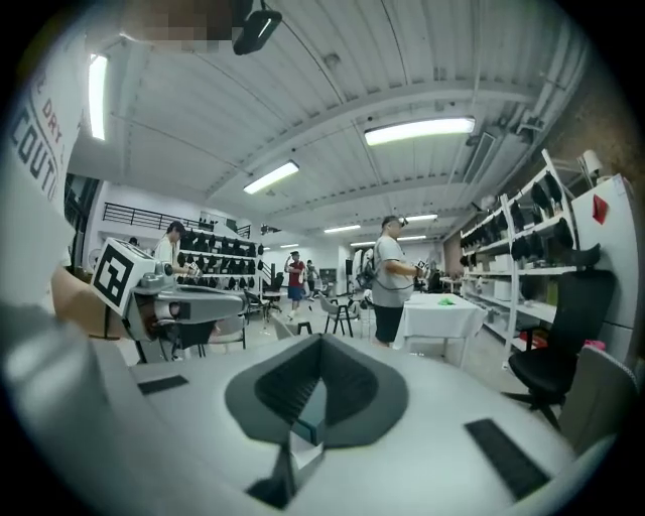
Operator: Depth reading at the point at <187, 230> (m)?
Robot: It's 2.18 m away.
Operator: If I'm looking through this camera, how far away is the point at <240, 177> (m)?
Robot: I'd say 2.54 m.
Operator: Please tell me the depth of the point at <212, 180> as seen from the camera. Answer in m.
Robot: Around 2.50 m.
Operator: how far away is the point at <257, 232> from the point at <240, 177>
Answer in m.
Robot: About 1.90 m, straight-line.
